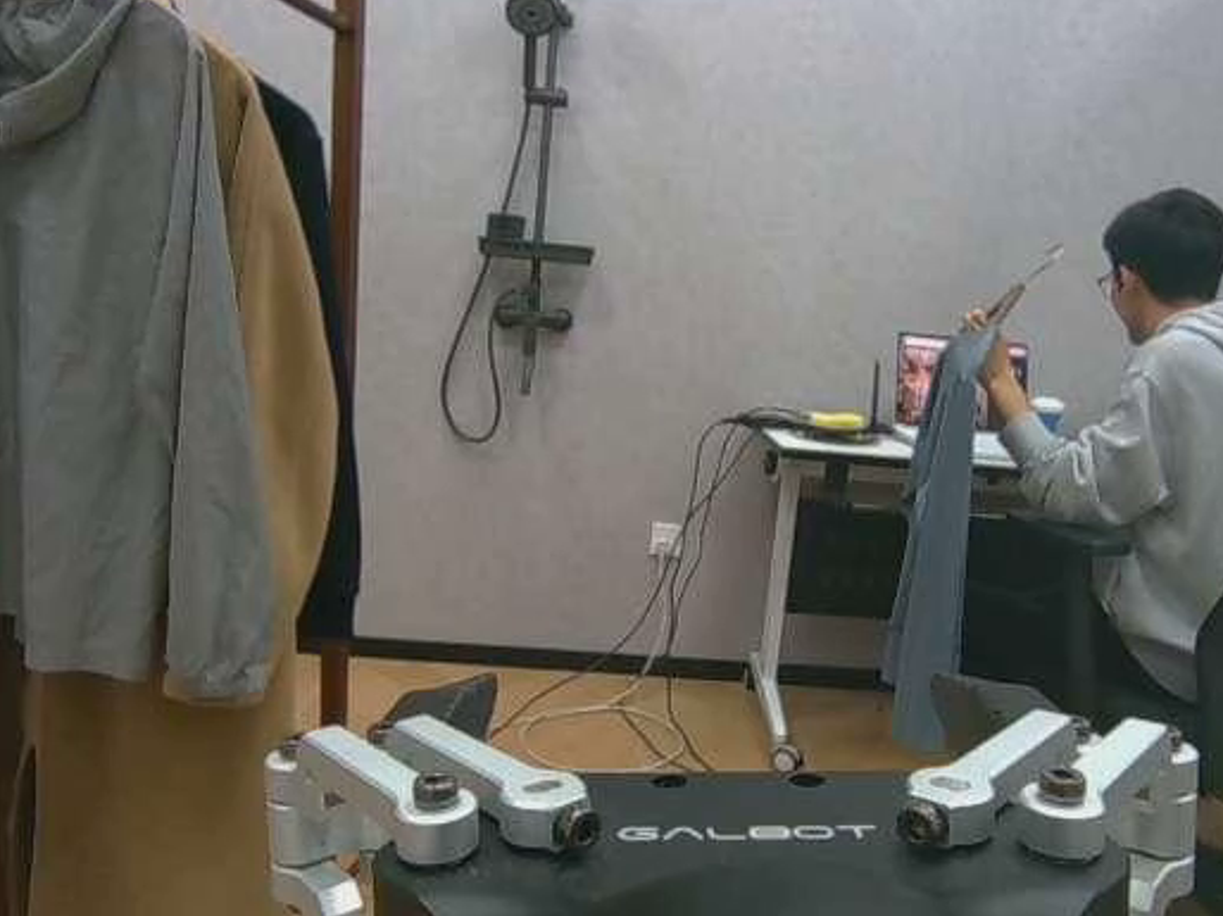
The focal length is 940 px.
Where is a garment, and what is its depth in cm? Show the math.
Position in the image: (931, 588)
Opposite edges: (908, 534), (968, 541)
Size in the image = √((968 − 908)² + (541 − 534)²) = 60 px
True size ≈ 9.3 cm
Depth = focal length × true size ÷ size in the image = 940 × 9.3 ÷ 60 = 145.7 cm
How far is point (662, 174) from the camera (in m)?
2.351
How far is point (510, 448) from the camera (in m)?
2.456
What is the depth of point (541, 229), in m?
2.308
